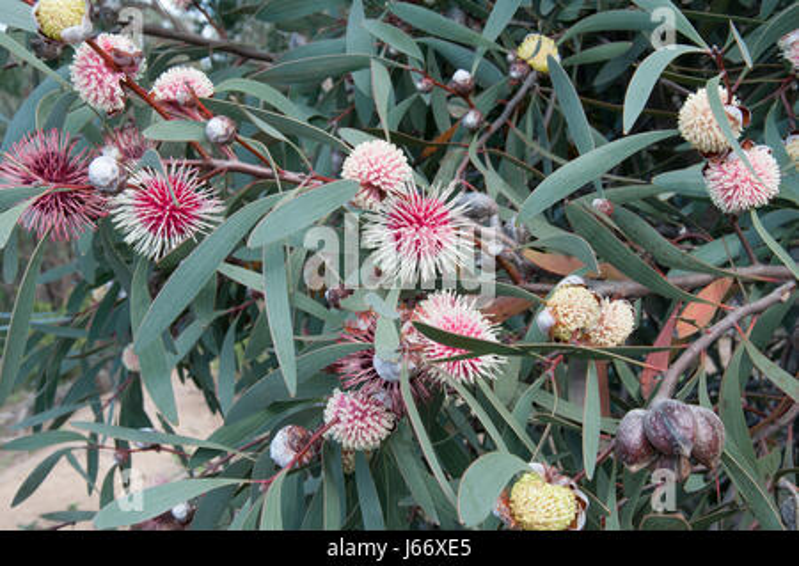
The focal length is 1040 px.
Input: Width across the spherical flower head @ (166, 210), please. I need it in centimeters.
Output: 3.1 centimeters.
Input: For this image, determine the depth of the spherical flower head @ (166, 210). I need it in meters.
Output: 0.316 meters.
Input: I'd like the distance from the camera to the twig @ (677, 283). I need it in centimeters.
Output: 37.0 centimeters.
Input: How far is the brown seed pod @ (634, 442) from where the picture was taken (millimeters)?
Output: 300 millimeters.
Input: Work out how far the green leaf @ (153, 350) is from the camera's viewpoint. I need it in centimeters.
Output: 33.6 centimeters.
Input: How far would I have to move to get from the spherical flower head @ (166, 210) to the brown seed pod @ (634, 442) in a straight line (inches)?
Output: 6.1 inches.
